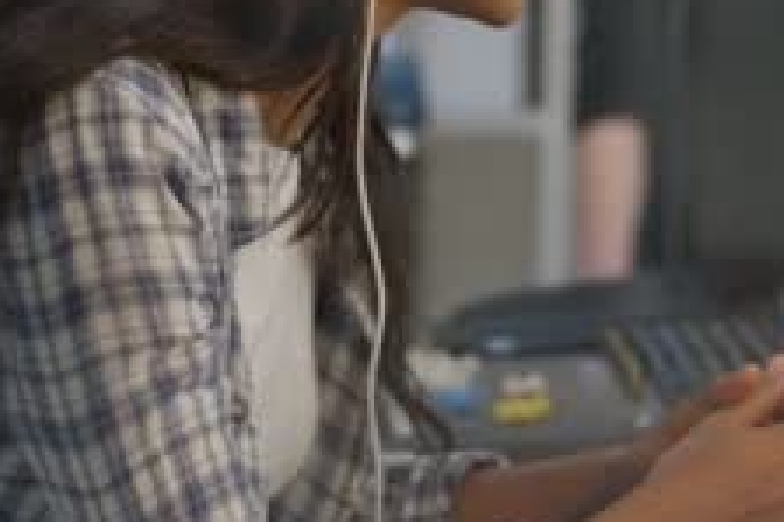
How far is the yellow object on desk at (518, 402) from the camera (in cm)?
147.9
